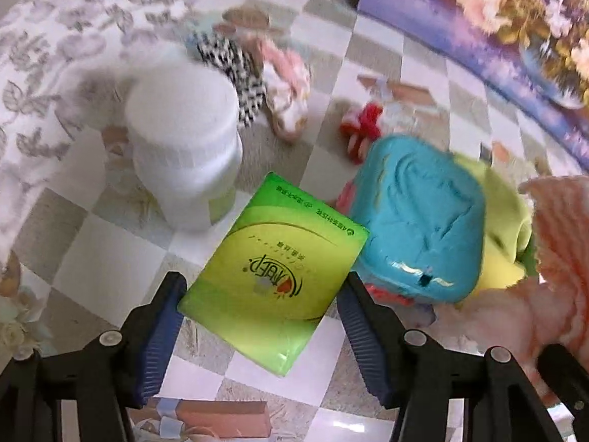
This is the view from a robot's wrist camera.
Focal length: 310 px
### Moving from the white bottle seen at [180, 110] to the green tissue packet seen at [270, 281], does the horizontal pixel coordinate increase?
Yes

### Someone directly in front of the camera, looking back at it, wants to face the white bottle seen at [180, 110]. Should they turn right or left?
Right

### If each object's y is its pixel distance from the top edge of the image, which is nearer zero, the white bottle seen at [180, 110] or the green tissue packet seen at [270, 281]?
The white bottle

